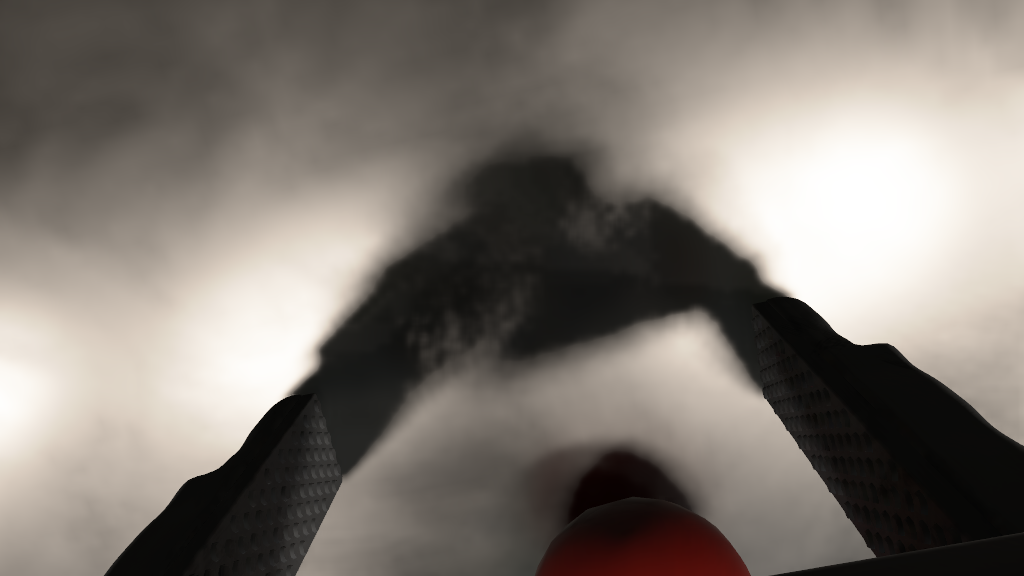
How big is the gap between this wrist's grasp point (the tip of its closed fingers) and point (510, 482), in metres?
0.024

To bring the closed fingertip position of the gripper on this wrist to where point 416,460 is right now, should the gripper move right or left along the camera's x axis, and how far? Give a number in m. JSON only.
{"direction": "left", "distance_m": 0.029}

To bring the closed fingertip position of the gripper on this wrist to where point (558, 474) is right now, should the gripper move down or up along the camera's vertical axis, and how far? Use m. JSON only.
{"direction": "down", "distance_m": 0.020}

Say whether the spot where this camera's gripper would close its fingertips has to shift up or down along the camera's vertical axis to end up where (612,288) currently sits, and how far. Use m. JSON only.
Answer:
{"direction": "up", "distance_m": 0.025}

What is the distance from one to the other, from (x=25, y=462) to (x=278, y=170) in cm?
10.0

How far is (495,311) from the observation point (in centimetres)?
17.9

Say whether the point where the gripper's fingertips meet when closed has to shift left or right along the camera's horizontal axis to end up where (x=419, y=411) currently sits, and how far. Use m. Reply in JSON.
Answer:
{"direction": "left", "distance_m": 0.028}

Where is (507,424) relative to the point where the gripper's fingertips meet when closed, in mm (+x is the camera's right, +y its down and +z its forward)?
(-7, 7, 2)

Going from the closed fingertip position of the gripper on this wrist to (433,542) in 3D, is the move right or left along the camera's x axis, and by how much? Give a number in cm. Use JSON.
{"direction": "left", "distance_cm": 2.6}

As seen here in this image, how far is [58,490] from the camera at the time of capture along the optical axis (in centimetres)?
19.5

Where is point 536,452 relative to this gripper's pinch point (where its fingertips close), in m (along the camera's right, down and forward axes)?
(0.000, 0.014, 0.004)

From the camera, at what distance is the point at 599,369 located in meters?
0.182

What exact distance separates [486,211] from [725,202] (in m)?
0.052

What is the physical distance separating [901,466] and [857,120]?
3.50 inches

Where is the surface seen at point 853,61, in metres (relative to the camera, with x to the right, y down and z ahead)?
(0.071, -0.047, 0.162)

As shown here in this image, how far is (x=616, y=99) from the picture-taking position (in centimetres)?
16.6

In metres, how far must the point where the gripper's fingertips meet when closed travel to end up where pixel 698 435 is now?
0.039

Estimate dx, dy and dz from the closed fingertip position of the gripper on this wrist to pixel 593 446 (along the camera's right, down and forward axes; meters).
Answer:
(0.013, 0.013, 0.003)

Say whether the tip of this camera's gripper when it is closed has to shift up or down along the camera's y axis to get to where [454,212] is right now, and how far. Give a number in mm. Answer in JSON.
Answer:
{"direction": "up", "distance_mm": 42}

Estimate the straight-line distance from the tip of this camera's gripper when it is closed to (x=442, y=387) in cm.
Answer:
2.3
